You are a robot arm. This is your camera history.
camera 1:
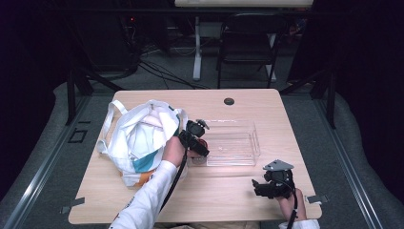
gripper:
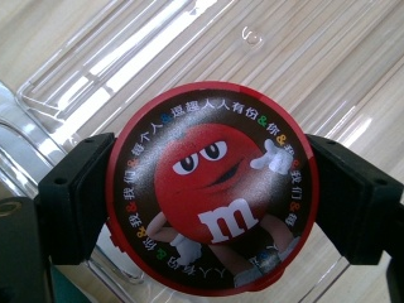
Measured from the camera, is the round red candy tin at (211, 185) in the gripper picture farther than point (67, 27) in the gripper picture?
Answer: No.
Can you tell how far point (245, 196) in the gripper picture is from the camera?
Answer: 8.5 cm.
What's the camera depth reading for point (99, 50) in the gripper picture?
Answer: 16.2 cm.
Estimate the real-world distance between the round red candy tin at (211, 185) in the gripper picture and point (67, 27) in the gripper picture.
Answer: 14.4 cm.
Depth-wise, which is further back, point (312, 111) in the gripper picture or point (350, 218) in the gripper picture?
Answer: Point (312, 111) in the gripper picture.
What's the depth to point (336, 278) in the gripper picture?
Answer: 16.4 cm.
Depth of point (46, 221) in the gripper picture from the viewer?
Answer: 7.0 cm.
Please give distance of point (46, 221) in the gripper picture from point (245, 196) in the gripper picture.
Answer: 5.6 cm.
